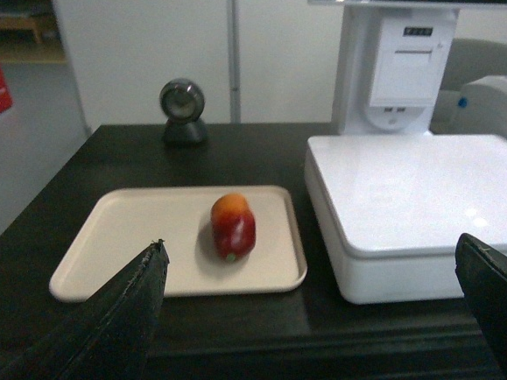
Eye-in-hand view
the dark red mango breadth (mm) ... 54
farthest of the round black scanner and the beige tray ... round black scanner
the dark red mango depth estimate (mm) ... 439
